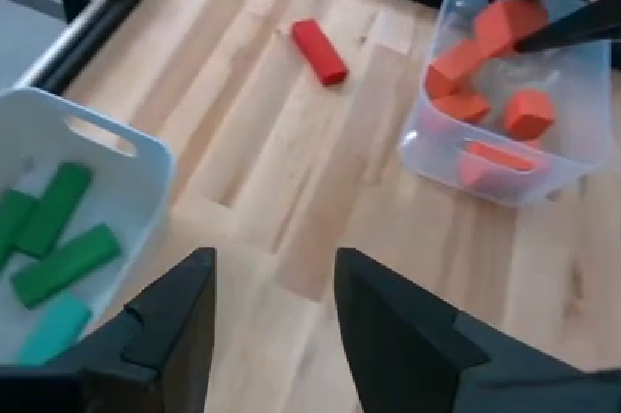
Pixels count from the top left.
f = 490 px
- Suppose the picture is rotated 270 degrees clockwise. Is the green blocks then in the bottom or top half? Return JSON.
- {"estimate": "bottom"}
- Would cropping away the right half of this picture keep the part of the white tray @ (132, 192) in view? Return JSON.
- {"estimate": "yes"}
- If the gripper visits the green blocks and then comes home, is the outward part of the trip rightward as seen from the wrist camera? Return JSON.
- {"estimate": "no"}
